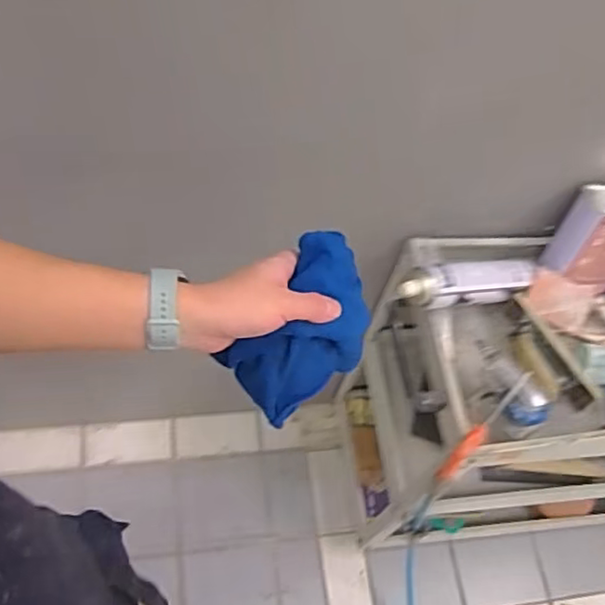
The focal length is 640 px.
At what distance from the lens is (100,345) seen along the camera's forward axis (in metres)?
0.485

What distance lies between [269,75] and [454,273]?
1.227 ft

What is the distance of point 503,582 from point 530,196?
0.971m

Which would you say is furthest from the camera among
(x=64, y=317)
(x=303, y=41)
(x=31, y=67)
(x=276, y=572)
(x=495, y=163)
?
(x=276, y=572)

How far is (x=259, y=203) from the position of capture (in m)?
0.962

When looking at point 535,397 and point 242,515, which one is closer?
point 535,397

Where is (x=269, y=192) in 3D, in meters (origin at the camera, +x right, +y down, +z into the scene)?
(-0.050, -0.162, 0.956)

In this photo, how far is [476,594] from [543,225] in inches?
35.93

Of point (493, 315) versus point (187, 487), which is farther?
point (187, 487)

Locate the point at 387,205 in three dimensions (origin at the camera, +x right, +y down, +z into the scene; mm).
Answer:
(131, -149, 1001)

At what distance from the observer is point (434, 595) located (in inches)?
58.30

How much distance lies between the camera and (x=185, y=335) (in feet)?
1.631

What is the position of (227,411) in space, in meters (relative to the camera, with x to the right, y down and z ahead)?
(-0.191, 0.277, 1.616)

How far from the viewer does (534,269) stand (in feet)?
3.350

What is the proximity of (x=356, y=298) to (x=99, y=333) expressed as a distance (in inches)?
8.99

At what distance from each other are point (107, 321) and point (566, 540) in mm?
1427

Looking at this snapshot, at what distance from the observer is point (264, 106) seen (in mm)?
890

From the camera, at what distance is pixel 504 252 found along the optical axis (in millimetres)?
1076

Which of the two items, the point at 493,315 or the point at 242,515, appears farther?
the point at 242,515

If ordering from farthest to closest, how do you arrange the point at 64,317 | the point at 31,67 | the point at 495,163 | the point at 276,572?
the point at 276,572 → the point at 495,163 → the point at 31,67 → the point at 64,317

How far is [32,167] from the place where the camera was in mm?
828

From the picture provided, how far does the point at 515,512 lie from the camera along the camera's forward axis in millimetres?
1437

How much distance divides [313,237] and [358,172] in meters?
0.422
